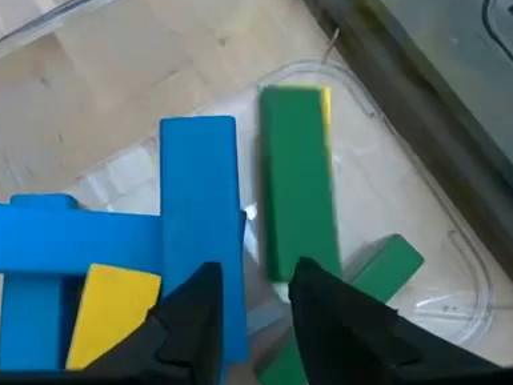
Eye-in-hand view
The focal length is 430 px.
Q: Suppose a pointer is wrongly resting on the yellow block @ [121, 289] instead of the long green block @ [391, 263]. To fix it, should it slide left or right in the picture?
A: Right
Q: If the thin blue block @ [201, 205] and the yellow block @ [121, 289] swapped places, which one would move rightward in the picture, the yellow block @ [121, 289] or the thin blue block @ [201, 205]?
A: The yellow block
Q: To slide the thin blue block @ [201, 205] toward the long green block @ [391, 263], which way do I push it, left or right, from the camera's view?
A: Right
